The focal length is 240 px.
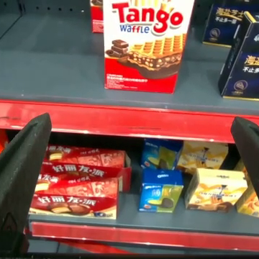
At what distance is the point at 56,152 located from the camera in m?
0.555

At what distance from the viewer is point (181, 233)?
22.26 inches

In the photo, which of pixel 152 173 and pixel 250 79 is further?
pixel 152 173

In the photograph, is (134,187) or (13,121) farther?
(134,187)

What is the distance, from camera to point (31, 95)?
28.9cm

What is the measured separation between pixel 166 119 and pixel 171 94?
0.038 metres

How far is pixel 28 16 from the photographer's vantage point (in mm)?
461

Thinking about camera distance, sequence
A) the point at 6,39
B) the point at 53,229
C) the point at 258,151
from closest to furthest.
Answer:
the point at 258,151 → the point at 6,39 → the point at 53,229

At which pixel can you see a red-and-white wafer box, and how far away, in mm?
(145, 43), 258 mm

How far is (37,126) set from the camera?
108 millimetres

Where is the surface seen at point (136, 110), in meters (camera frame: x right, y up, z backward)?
(0.009, 0.023, -0.286)

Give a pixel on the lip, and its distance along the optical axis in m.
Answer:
(149, 119), 0.290 m

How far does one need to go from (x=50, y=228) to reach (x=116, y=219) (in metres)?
0.157

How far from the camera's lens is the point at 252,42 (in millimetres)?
260

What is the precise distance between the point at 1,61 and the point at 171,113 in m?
0.260

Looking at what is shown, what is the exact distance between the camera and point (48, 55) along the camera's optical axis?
1.187 feet

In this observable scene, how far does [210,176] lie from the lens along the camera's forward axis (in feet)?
1.673

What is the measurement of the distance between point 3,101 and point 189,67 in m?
0.265

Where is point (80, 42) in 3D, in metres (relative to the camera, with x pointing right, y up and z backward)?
(-0.084, 0.148, -0.398)
